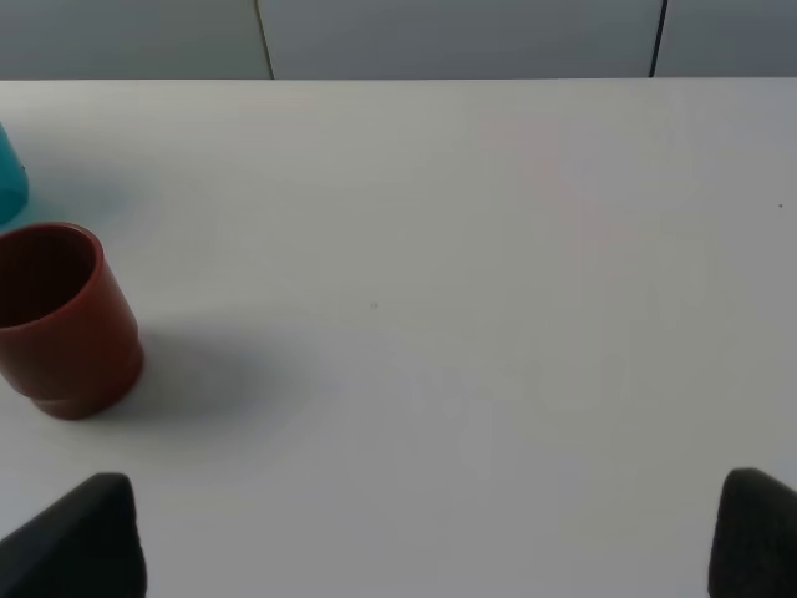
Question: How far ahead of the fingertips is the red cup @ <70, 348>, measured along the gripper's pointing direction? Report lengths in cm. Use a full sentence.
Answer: Measured along the approach axis, the fingertips are short of the red cup @ <70, 348> by 23.3 cm.

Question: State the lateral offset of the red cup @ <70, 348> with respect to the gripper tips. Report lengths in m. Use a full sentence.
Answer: The lateral offset of the red cup @ <70, 348> from the gripper fingertips is 0.153 m left.

